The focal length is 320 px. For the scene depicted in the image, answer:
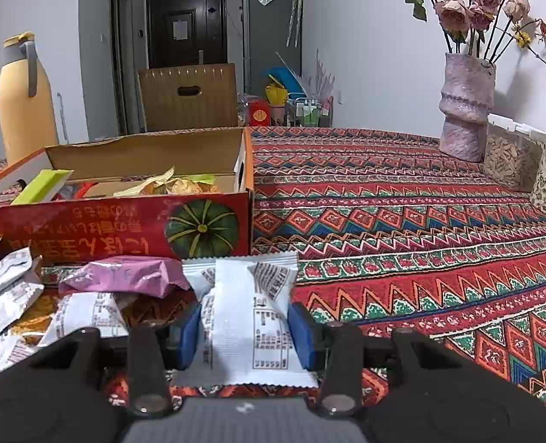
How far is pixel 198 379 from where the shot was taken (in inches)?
4.38

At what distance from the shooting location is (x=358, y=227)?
0.338 meters

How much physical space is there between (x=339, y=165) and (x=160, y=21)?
484.2 cm

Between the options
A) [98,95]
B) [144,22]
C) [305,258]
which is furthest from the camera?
[144,22]

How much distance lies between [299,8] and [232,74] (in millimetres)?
2059

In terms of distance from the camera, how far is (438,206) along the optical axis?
15.64 inches

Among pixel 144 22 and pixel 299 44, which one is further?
pixel 144 22

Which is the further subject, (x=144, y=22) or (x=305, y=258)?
(x=144, y=22)

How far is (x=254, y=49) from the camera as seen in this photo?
2.770 m

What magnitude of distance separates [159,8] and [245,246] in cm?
510.1

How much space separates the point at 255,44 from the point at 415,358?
10.500ft

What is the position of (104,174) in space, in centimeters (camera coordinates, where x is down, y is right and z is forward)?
(-7.5, -25.7, 44.0)

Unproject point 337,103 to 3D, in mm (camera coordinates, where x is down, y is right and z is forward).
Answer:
(-761, 425, 1947)

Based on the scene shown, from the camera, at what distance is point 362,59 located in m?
1.484

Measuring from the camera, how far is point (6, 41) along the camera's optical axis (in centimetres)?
43.2

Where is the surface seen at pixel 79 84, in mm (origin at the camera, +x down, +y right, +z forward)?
(-1248, -1679, 2272)

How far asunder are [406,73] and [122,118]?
3.344 meters

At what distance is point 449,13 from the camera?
412 mm

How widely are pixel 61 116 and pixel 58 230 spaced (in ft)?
9.608

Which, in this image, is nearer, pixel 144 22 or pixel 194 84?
pixel 194 84

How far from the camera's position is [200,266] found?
5.73 inches

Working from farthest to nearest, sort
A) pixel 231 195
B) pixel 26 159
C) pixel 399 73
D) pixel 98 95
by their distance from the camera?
pixel 98 95 → pixel 399 73 → pixel 26 159 → pixel 231 195

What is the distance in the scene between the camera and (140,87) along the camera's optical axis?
1100 mm
